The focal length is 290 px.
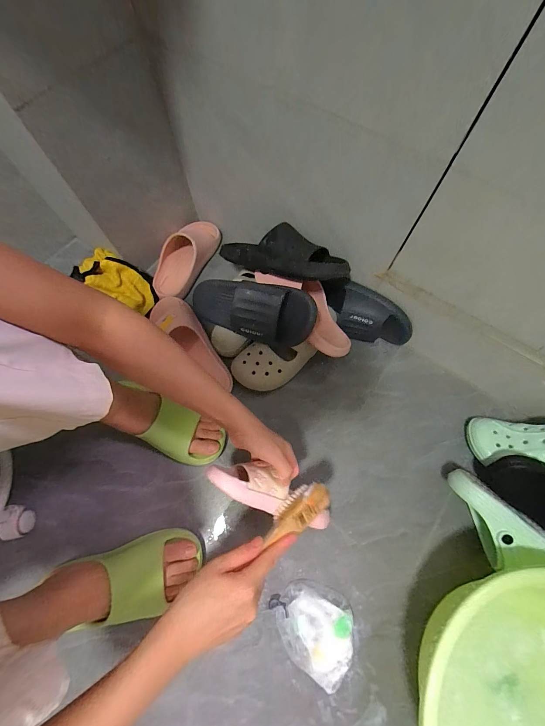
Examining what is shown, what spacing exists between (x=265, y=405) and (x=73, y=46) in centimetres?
58.4

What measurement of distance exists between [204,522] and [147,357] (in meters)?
0.34

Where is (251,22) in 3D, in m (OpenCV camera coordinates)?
(-0.021, -0.346, 0.289)

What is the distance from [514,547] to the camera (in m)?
0.43

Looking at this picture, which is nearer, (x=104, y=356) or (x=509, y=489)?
(x=104, y=356)

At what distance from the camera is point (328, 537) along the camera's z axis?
0.50 meters

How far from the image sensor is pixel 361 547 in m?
0.50

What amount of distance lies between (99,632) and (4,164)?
879mm

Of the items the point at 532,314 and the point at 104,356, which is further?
the point at 532,314

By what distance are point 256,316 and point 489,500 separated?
1.556 ft

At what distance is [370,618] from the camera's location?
18.33 inches

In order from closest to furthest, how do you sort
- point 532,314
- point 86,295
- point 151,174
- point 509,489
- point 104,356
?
point 86,295 < point 104,356 < point 532,314 < point 509,489 < point 151,174

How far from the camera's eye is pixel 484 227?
357mm

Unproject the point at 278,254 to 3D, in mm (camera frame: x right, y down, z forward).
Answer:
(11, -193, 509)

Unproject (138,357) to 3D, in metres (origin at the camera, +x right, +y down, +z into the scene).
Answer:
(-0.153, -0.006, 0.327)

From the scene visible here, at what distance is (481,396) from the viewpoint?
0.58m

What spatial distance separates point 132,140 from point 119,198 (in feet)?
0.36

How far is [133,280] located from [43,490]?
0.45 metres

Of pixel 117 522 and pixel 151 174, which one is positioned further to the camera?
pixel 151 174

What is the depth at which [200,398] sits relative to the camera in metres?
0.37

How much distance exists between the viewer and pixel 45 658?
0.22m

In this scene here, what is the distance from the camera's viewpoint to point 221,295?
0.58m

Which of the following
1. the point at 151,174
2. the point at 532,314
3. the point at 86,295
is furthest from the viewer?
the point at 151,174
